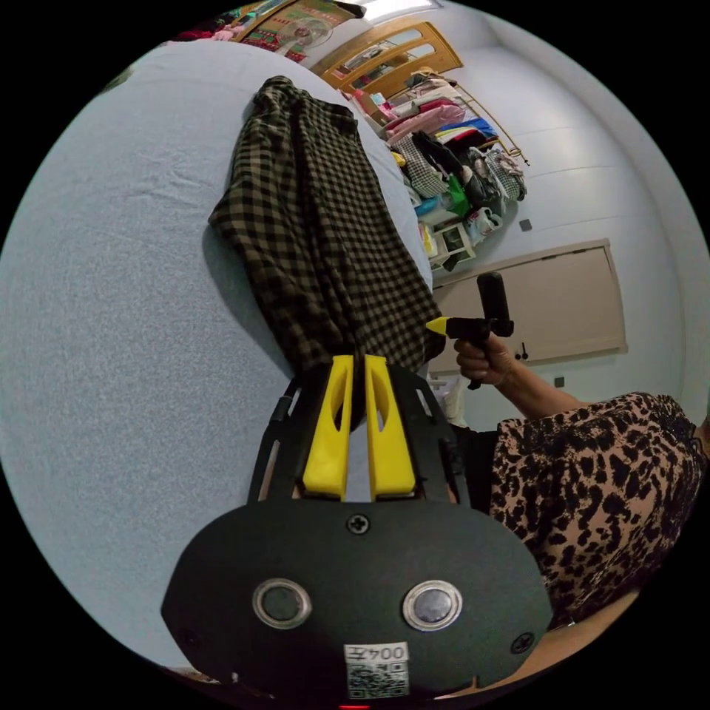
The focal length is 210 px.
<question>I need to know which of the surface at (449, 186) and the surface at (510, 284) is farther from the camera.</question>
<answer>The surface at (510, 284).</answer>
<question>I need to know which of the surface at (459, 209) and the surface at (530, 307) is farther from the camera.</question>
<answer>The surface at (530, 307).</answer>
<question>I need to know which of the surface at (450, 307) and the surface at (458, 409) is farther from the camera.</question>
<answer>The surface at (450, 307).</answer>
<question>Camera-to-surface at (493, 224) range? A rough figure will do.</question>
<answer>1.5 m.</answer>
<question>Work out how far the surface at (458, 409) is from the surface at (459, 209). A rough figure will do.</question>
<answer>1.8 m.</answer>
